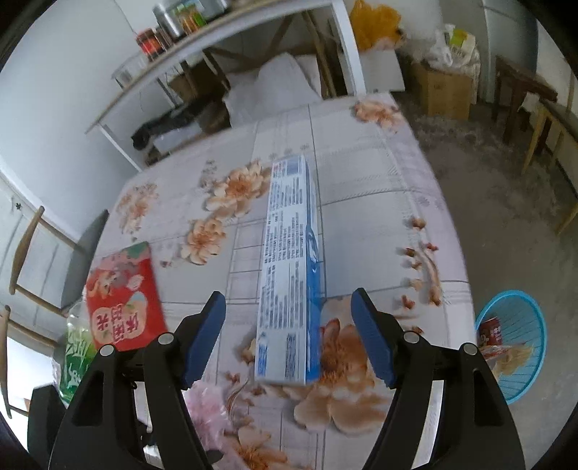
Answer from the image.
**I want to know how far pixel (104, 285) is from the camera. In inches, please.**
The depth is 9.4 inches.

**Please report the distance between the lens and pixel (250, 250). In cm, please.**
That's 23.1 centimetres.

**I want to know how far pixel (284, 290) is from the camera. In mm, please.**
I'd say 142 millimetres.

